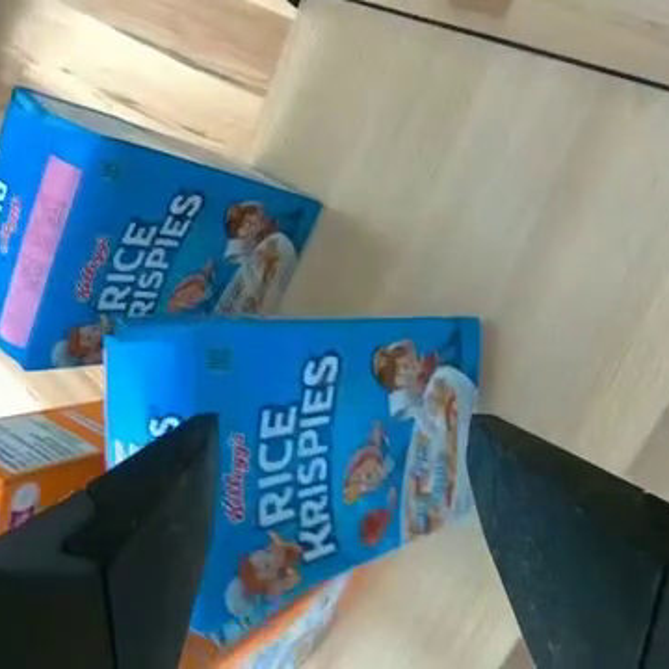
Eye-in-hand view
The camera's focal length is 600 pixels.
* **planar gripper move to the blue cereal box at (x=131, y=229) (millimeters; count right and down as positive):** [-59, -25]
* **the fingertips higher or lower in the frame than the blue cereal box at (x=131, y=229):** lower
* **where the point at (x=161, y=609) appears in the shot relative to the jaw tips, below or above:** below
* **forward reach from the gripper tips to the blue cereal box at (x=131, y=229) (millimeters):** 81
